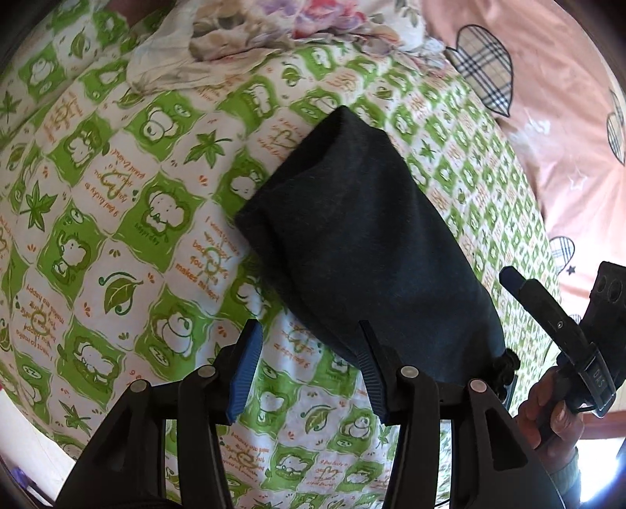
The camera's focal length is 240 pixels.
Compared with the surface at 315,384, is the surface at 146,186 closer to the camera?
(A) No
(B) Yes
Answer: (B)
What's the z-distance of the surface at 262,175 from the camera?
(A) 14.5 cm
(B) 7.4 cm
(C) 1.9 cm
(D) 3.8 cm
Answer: (A)
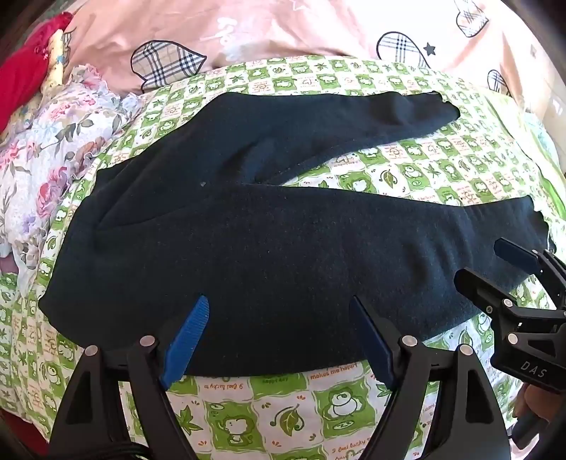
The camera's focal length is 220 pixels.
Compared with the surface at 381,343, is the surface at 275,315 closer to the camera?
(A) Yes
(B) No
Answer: (B)
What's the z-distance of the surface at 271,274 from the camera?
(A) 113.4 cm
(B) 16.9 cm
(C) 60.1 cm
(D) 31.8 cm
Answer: (B)
